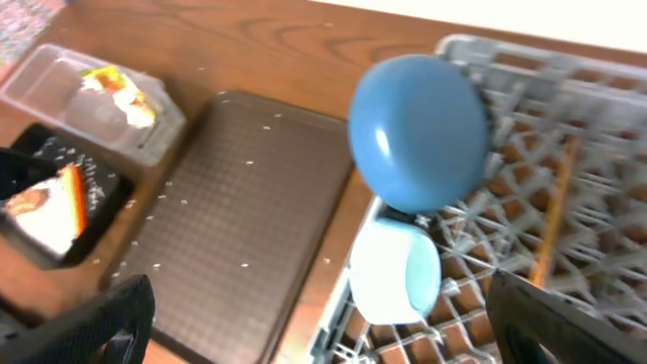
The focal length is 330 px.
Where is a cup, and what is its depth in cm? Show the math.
Position in the image: (393, 268)
Opposite edges: (394, 220), (394, 325)
Apparent size = 325 - 220 = 105 px
Real size ≈ 10.8 cm
Depth = focal length × real size / apparent size = 330 × 10.8 / 105 = 33.9 cm
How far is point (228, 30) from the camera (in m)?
0.68
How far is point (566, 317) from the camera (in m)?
0.07
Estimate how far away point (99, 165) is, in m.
0.60
